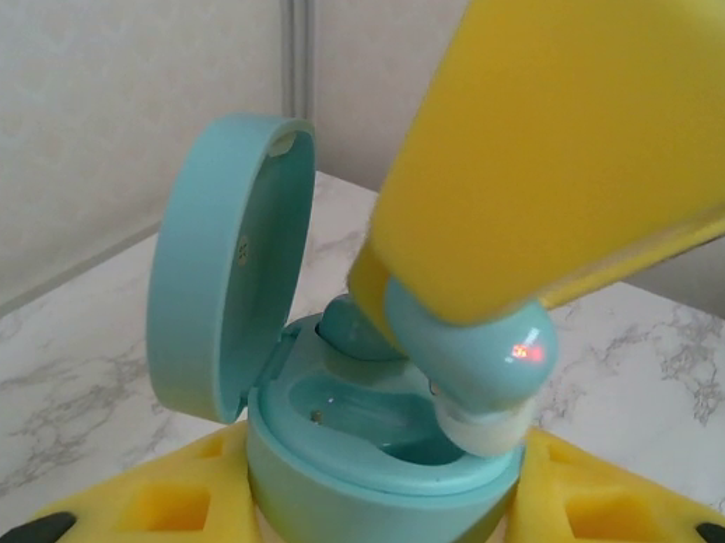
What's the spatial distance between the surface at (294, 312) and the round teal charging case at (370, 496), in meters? roughly 0.499 m
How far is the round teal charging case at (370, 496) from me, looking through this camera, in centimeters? roughly 5.9 cm
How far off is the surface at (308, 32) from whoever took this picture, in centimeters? roughly 77.6 cm
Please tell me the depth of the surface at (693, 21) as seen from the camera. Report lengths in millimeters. roughly 39 mm
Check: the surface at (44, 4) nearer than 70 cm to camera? yes
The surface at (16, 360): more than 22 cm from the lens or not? yes
